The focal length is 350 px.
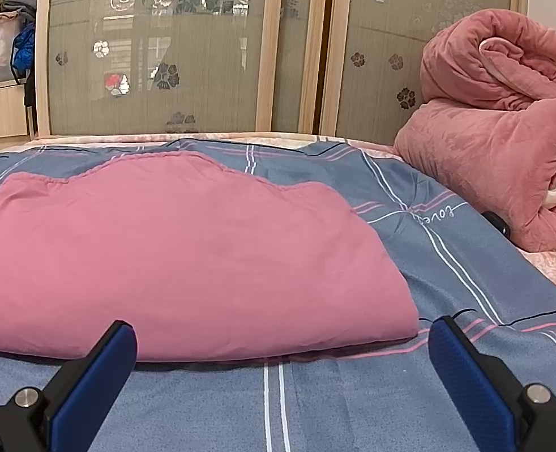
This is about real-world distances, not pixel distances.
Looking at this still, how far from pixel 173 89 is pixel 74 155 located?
0.401m

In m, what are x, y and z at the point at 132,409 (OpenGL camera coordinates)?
(-0.117, -0.147, -0.236)

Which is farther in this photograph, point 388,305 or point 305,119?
point 305,119

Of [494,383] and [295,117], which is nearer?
[494,383]

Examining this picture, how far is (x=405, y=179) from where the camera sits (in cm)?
75.4

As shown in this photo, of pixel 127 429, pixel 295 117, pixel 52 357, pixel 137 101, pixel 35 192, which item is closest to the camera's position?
pixel 127 429

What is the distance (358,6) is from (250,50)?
0.391 metres

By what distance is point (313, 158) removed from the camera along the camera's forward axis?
88.4 cm

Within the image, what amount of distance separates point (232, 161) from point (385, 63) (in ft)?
2.224

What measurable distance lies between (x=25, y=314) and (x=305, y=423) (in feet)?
0.838

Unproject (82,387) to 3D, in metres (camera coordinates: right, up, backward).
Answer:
(-0.049, -0.041, -0.071)

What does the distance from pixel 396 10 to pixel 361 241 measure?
99.6 centimetres

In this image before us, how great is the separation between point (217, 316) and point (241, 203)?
0.169m

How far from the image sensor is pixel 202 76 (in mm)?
1011

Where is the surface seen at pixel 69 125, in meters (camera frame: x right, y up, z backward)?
(-0.711, 0.339, -0.998)

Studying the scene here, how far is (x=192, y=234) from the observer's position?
349mm

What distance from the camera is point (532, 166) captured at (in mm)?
542

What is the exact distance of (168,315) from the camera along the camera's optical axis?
0.900 feet

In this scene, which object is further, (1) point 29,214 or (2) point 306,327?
(1) point 29,214

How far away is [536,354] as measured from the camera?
0.861 feet

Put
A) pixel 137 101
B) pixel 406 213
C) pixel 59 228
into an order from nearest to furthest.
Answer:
pixel 59 228, pixel 406 213, pixel 137 101

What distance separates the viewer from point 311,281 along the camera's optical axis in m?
0.323

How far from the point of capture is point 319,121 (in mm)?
1156
